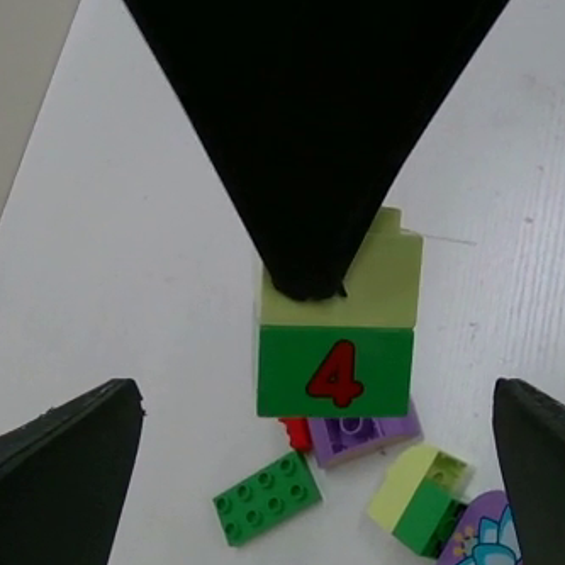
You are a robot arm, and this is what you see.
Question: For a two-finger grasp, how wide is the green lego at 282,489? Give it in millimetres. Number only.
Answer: 33

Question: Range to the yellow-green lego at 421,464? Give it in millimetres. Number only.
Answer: 326

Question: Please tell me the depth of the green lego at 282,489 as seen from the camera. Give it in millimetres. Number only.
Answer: 386

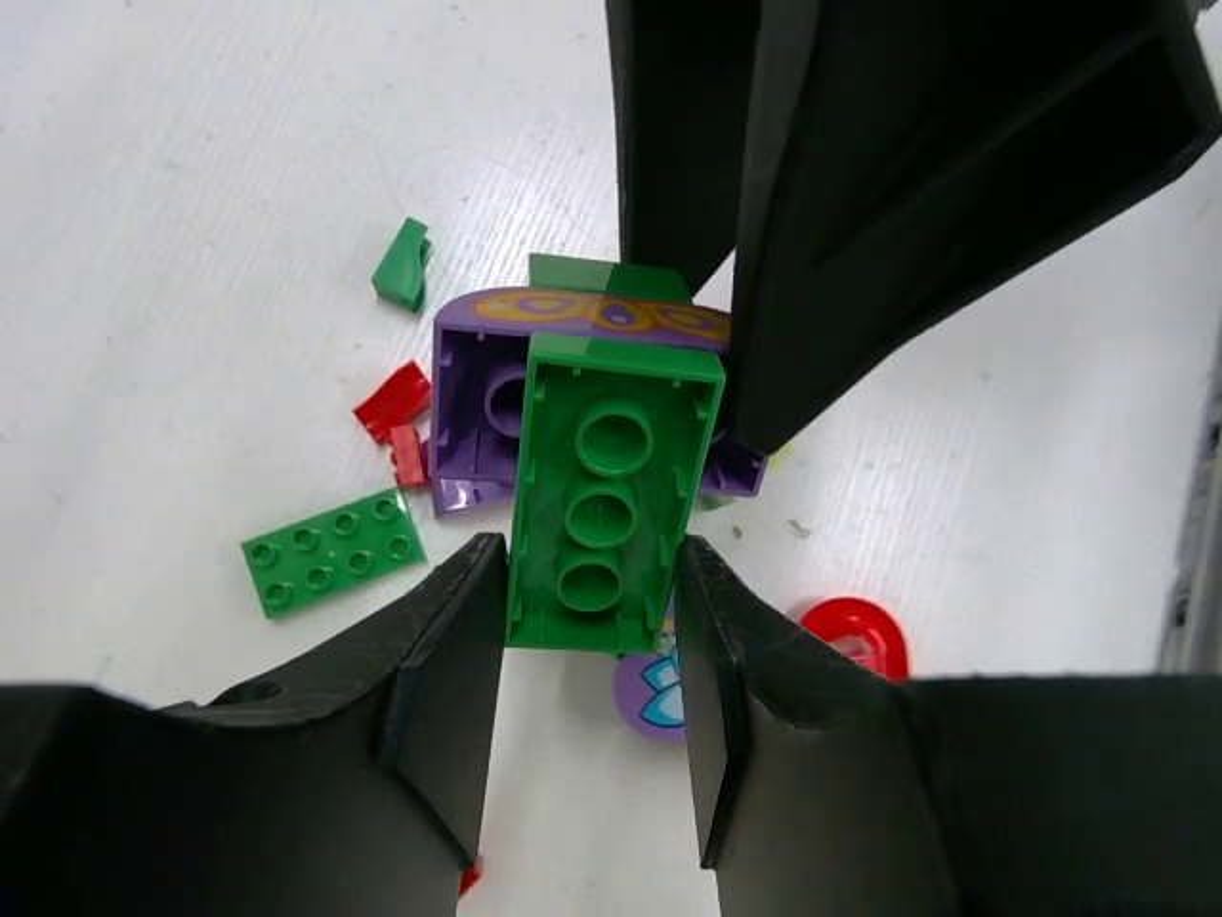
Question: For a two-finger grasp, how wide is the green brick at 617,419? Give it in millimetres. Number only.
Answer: 30

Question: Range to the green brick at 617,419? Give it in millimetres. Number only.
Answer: 125

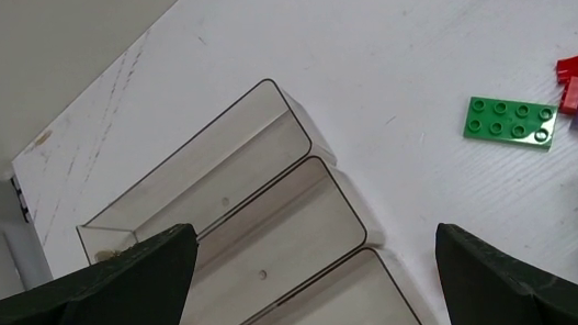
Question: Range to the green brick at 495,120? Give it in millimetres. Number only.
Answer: 329

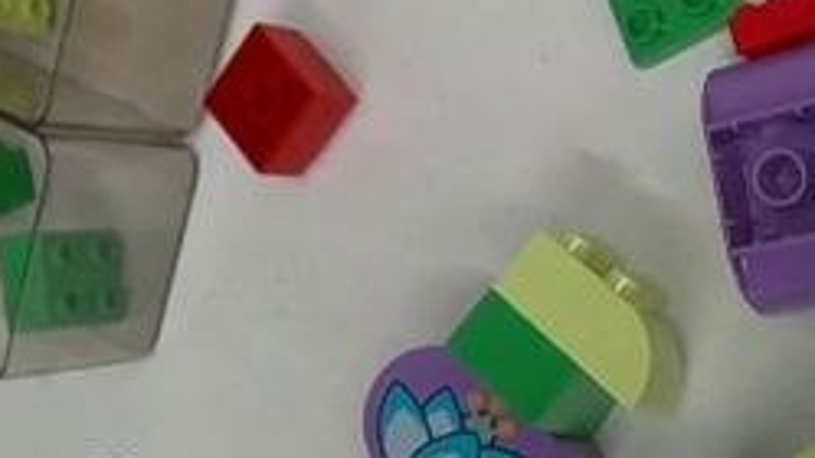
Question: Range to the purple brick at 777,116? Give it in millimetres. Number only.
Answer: 300

